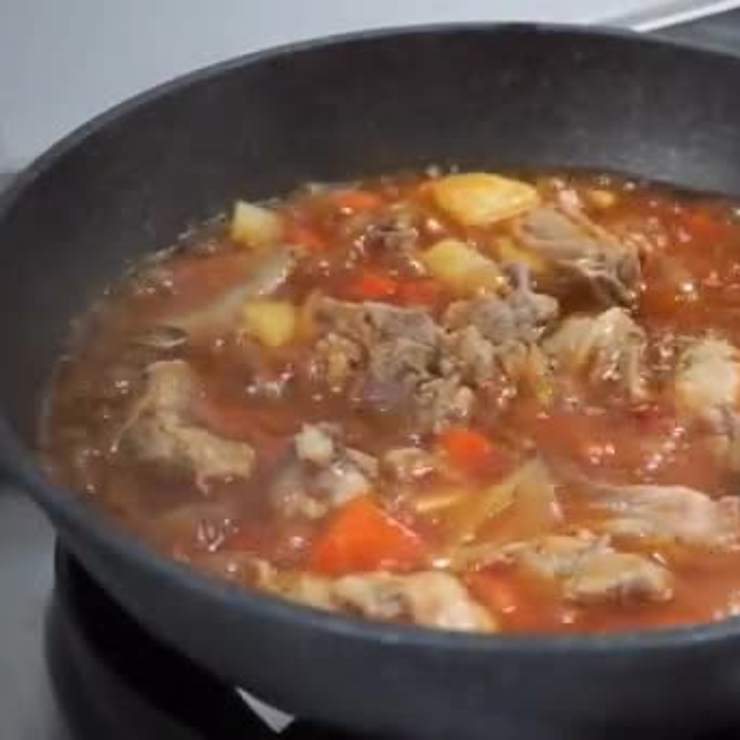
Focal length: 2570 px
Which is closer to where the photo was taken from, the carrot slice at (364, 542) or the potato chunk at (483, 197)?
the carrot slice
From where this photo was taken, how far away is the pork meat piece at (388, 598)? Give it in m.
0.619 m
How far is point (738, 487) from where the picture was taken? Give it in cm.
68.5 cm
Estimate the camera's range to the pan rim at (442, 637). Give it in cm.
54.0 cm
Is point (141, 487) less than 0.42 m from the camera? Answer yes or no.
no
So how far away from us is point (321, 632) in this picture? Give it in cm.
54.4 cm
